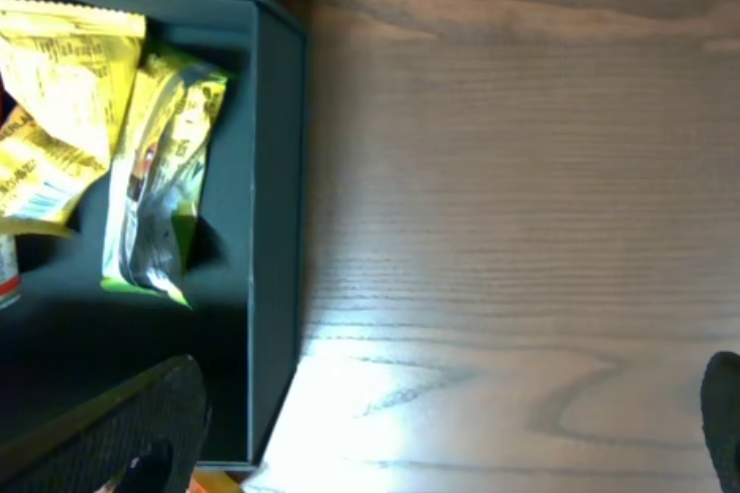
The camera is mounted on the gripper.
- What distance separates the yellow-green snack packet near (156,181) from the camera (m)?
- Roughly 0.224 meters.
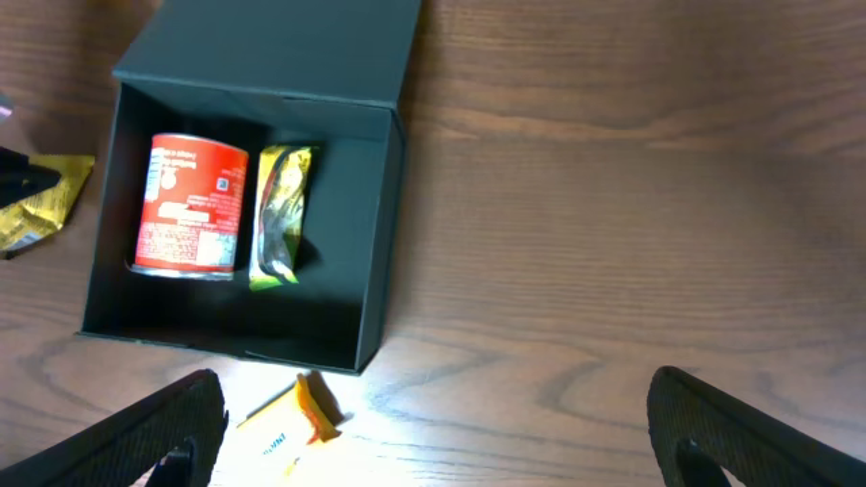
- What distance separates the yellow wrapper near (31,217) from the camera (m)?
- Roughly 0.352 meters.
